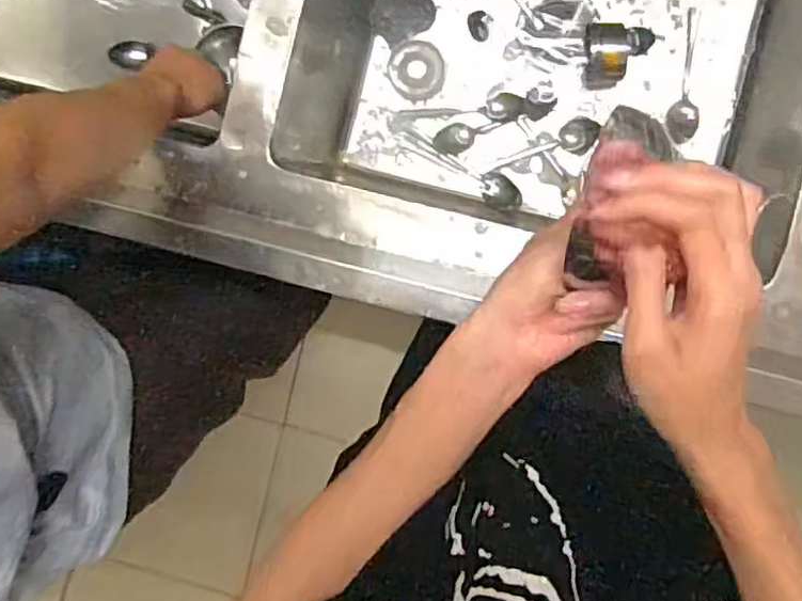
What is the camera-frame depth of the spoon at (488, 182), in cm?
93.6
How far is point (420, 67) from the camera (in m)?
0.928
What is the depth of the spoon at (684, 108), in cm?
89.4
